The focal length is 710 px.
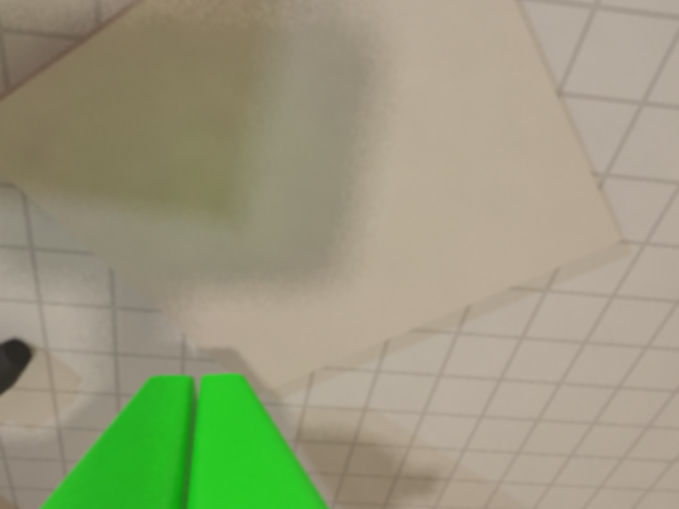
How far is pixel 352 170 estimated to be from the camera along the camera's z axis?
113 millimetres

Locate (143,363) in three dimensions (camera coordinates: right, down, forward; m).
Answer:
(-0.041, 0.023, 0.147)

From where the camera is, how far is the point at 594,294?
141 mm

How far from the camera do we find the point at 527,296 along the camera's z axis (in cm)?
14.0

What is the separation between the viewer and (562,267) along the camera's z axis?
136 mm

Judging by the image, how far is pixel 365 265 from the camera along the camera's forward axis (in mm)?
127

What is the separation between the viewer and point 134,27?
0.094m

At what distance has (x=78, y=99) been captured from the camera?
3.97 inches

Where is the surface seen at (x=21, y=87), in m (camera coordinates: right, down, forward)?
(-0.045, -0.024, 0.099)

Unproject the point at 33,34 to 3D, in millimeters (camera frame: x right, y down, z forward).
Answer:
(-43, -31, 98)

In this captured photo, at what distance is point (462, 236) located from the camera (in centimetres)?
12.4

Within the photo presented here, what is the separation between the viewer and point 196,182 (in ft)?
0.367

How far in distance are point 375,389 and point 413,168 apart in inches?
2.43
